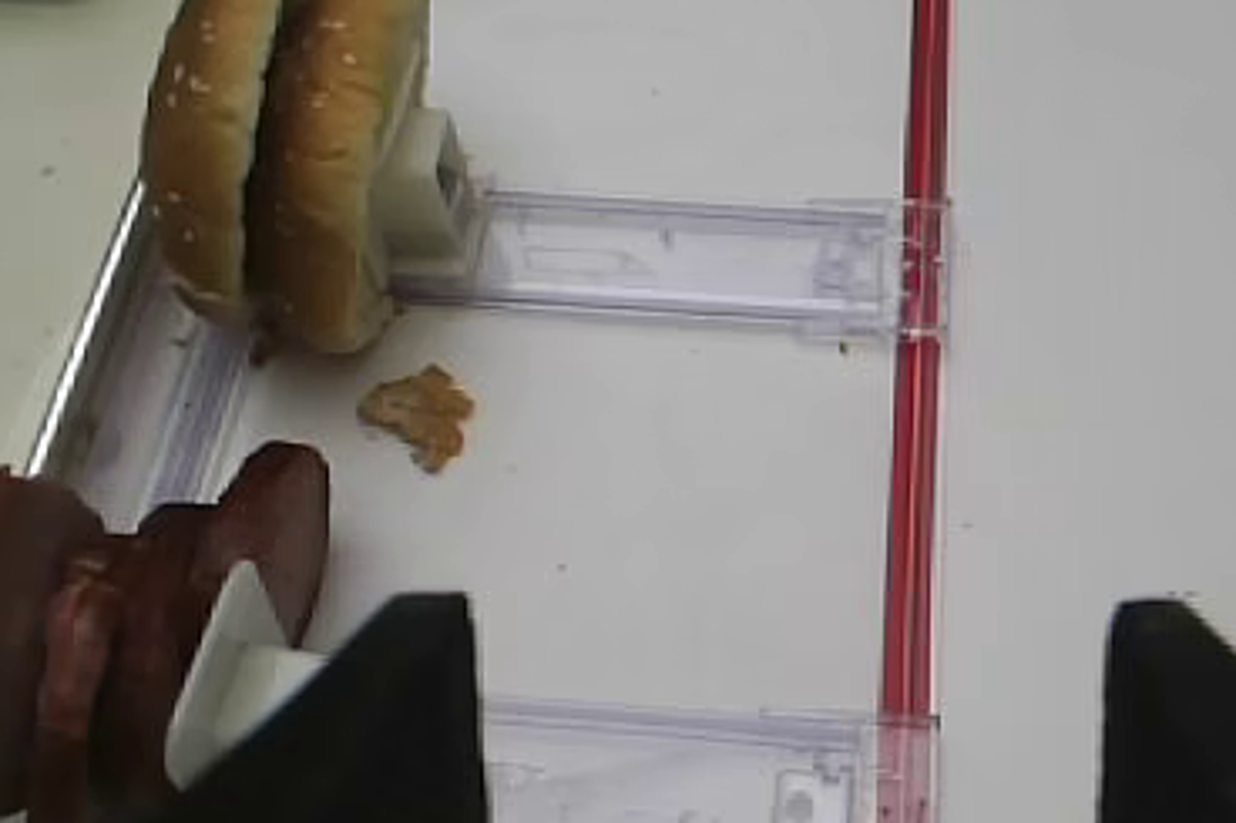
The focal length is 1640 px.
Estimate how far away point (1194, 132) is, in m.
0.424
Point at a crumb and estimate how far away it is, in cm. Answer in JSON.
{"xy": [424, 408], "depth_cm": 37.7}
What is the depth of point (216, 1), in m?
0.321
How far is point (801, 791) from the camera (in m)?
0.328
